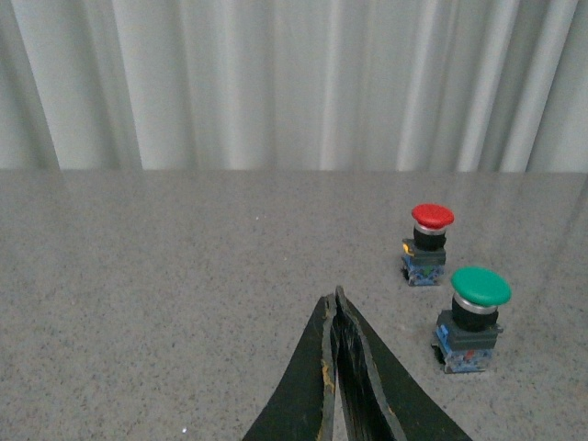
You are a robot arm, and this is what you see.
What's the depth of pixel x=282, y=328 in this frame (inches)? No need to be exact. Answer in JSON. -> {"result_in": 12}
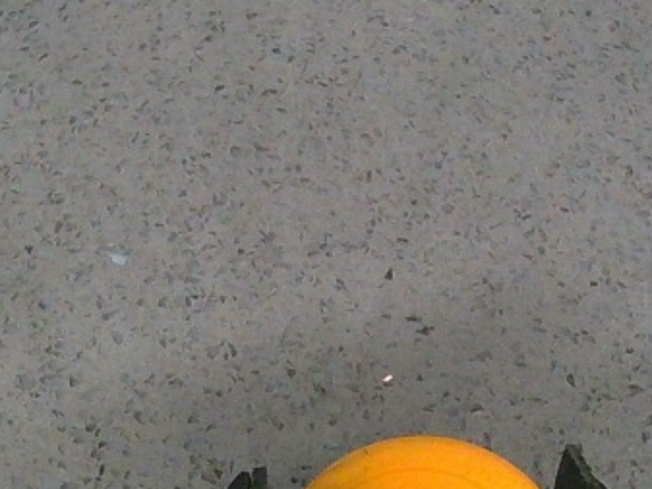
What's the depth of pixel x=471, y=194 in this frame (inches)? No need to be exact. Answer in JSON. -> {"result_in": 9}
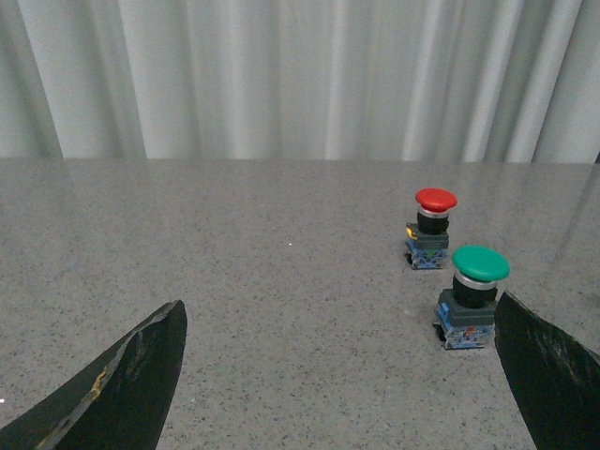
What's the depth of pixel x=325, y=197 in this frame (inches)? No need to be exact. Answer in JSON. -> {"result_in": 21}
